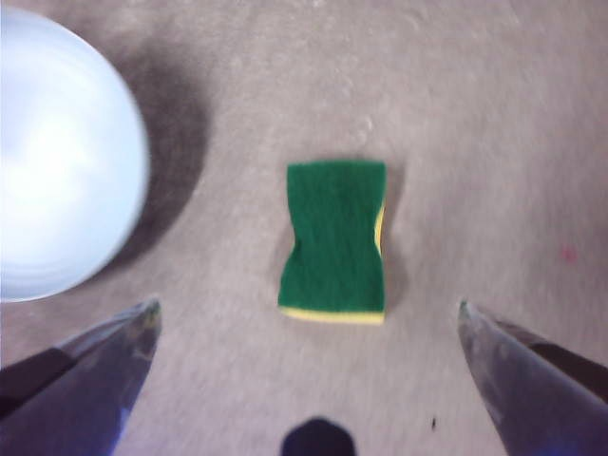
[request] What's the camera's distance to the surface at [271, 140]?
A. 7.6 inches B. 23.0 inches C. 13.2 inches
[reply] C
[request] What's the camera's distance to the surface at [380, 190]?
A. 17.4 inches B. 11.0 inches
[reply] B
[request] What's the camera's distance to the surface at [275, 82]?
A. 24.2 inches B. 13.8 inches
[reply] B
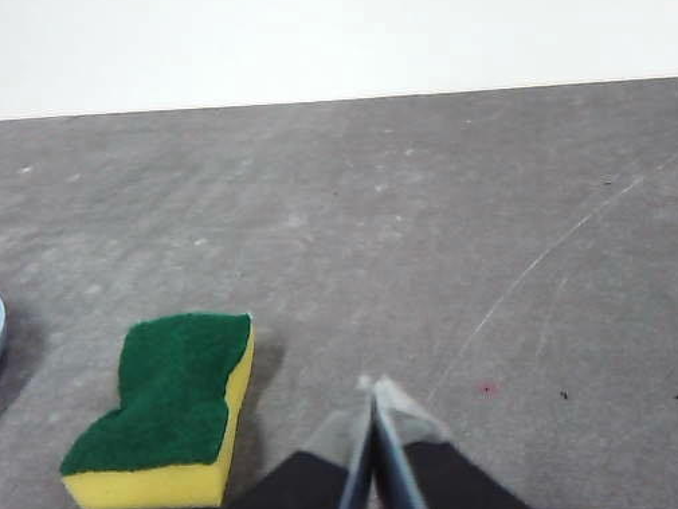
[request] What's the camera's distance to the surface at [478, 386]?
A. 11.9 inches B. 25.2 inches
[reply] A
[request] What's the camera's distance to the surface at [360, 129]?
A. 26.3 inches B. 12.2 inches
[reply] A
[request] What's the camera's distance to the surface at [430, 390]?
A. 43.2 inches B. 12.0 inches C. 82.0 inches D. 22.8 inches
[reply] B
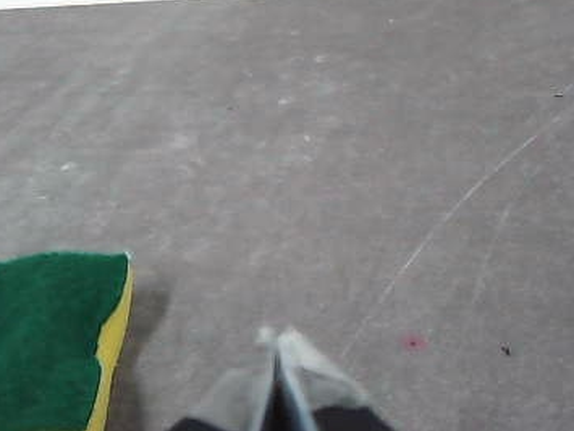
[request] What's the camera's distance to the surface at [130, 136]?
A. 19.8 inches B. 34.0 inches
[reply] A
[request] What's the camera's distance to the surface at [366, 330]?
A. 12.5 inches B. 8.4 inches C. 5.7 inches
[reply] A
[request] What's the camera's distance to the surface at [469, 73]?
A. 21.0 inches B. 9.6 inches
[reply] A
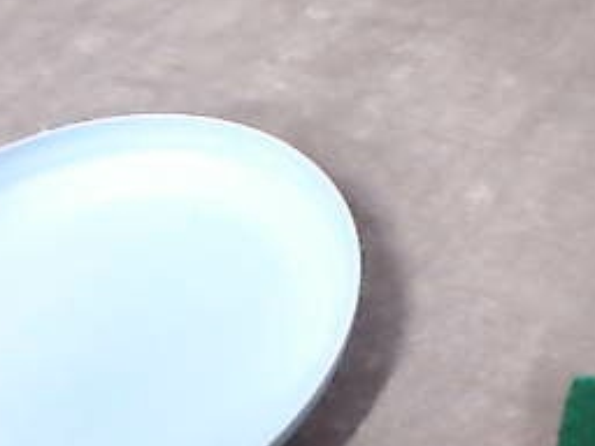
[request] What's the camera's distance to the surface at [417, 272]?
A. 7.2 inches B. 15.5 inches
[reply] B
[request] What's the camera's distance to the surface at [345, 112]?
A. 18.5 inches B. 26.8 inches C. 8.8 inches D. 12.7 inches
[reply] A
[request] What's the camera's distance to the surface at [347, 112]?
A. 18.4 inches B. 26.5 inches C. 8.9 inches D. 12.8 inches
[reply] A
